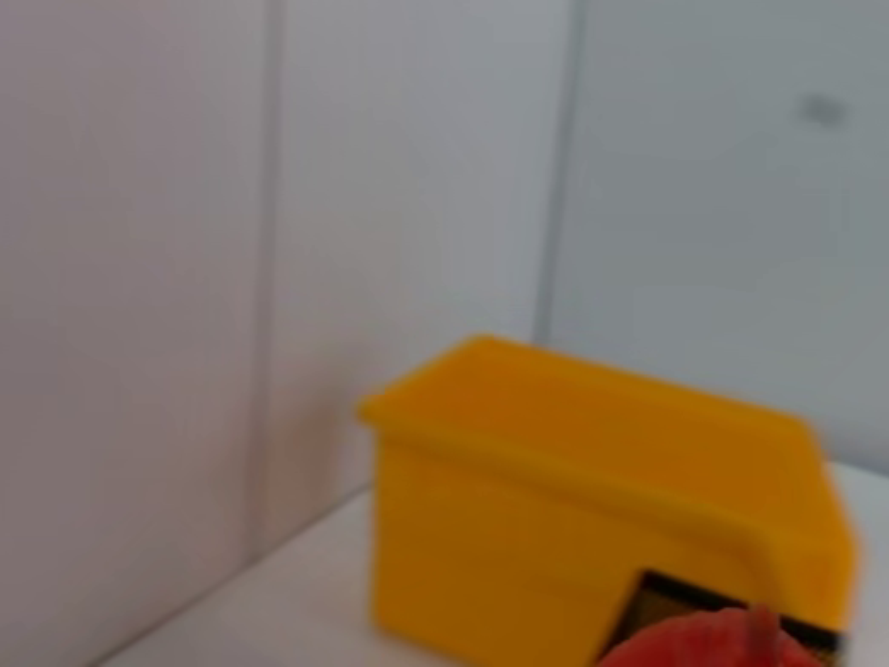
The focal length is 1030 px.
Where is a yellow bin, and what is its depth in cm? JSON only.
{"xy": [596, 523], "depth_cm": 43.1}
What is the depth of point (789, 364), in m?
0.82
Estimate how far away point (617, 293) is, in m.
0.87
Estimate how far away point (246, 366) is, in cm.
51.2
